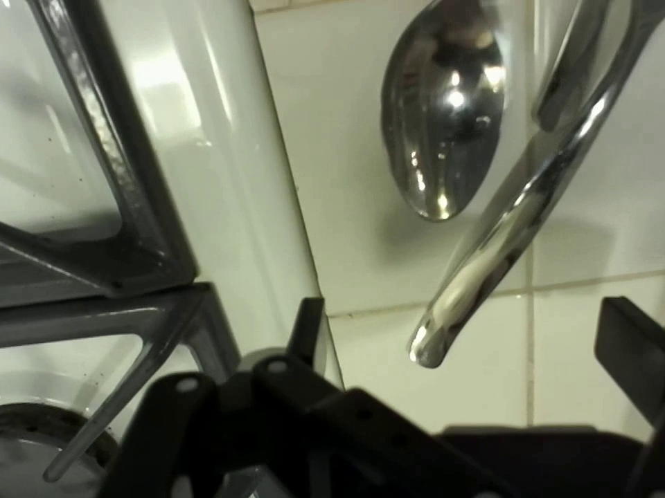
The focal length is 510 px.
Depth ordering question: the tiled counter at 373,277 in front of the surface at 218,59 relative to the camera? No.
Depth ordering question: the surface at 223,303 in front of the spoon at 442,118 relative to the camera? No.
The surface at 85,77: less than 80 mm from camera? No.
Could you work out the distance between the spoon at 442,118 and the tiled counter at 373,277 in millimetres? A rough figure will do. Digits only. 75
